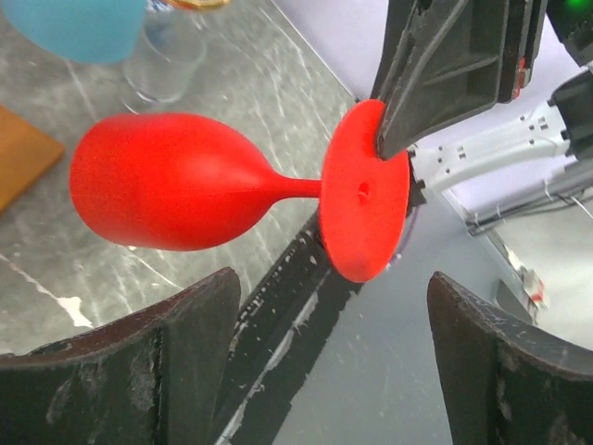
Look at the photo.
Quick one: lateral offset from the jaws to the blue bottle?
0.170 m to the left

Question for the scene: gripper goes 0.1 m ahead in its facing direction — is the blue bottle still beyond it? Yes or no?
yes

